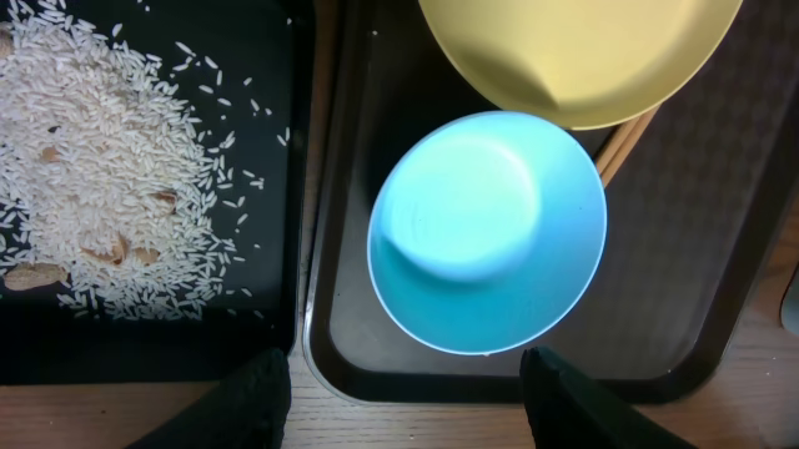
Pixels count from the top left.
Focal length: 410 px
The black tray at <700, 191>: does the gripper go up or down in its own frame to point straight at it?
Down

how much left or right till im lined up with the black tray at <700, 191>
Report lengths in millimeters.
Right: 198 mm

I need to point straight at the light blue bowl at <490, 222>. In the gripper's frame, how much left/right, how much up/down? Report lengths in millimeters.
Right: 52 mm; down: 31 mm

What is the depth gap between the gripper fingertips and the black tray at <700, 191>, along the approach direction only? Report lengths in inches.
7.0 in

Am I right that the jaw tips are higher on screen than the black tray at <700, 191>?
No

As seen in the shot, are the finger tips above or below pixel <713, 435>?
Above

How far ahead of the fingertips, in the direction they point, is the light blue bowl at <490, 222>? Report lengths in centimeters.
14.3 cm

